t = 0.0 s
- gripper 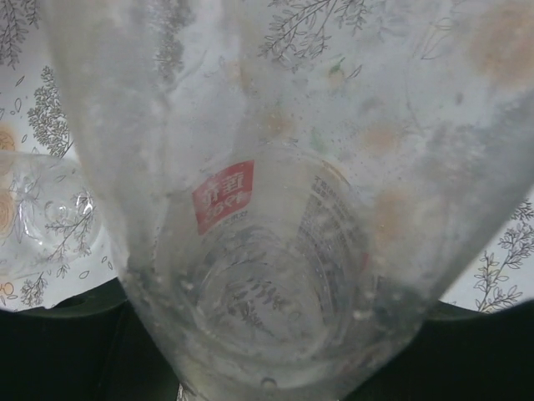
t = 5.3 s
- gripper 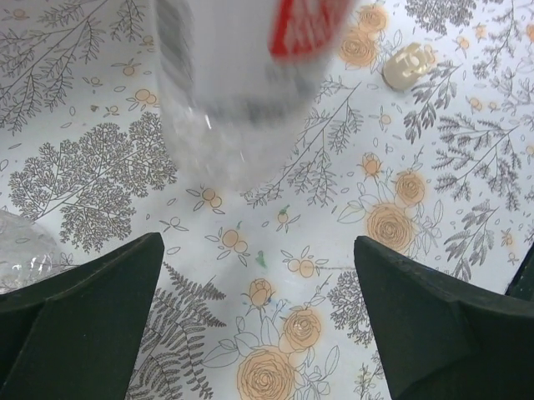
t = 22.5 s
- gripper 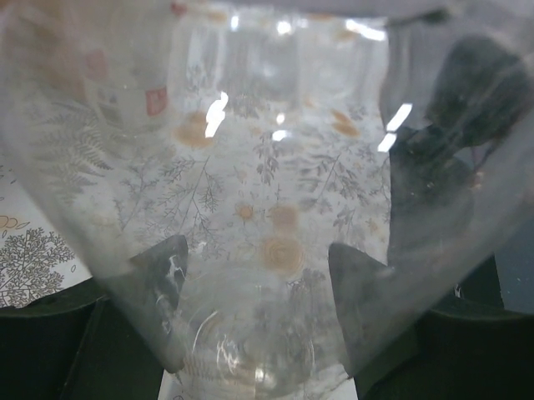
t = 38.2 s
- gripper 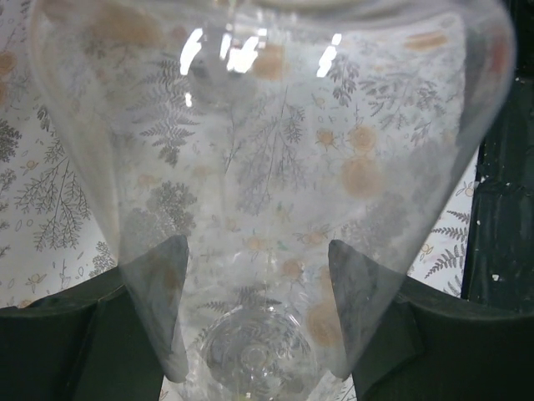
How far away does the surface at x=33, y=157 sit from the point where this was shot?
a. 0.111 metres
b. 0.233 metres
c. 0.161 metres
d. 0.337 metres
d
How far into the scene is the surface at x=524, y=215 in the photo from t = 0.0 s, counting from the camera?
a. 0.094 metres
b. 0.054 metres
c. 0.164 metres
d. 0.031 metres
c
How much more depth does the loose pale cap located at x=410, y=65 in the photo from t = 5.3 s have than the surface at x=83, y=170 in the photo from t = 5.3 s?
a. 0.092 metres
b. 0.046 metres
b
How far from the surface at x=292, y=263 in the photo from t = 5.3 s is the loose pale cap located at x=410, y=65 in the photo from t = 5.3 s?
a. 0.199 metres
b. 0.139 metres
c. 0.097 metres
a
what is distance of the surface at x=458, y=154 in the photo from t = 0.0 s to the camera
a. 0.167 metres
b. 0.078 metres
a
